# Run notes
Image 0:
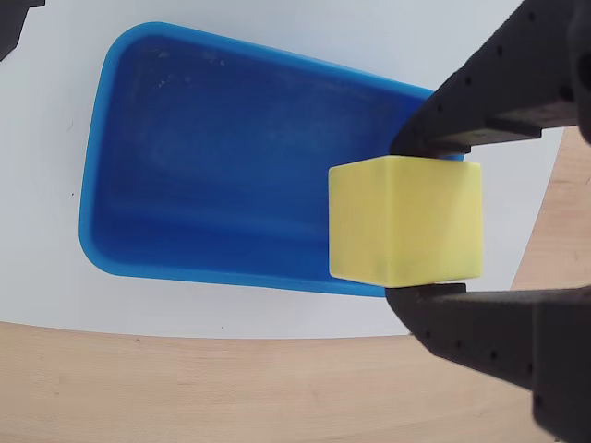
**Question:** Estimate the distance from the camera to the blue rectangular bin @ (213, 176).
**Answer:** 23.4 centimeters.

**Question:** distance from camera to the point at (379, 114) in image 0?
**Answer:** 25.5 centimeters.

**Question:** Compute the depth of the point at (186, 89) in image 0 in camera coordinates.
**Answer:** 21.8 centimeters.

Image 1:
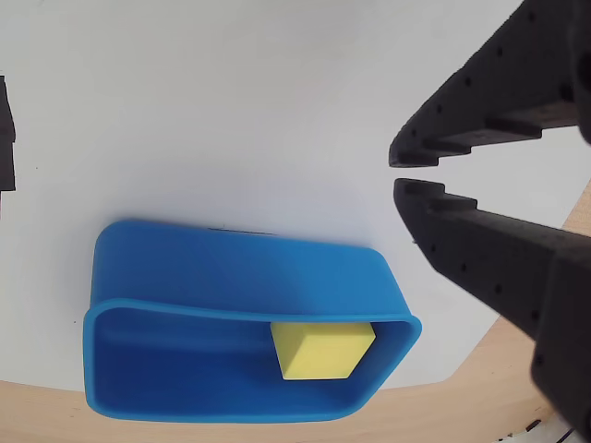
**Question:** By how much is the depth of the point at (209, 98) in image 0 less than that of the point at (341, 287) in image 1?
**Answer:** 9.2 centimeters.

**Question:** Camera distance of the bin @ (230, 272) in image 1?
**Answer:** 29.1 centimeters.

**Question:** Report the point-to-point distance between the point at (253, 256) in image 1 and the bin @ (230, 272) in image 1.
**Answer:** 2.3 centimeters.

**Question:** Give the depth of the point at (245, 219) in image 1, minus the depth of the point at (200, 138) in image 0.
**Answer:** 10.3 centimeters.

